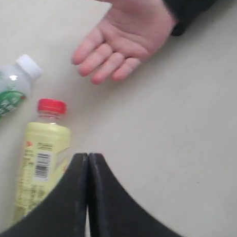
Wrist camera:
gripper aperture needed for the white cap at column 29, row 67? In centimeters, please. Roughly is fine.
2 cm
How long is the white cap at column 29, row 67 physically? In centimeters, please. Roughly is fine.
4 cm
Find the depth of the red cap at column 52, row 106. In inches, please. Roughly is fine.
14 in
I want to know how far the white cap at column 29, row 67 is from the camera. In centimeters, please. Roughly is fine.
36 cm
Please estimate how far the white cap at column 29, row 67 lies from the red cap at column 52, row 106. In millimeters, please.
67 mm
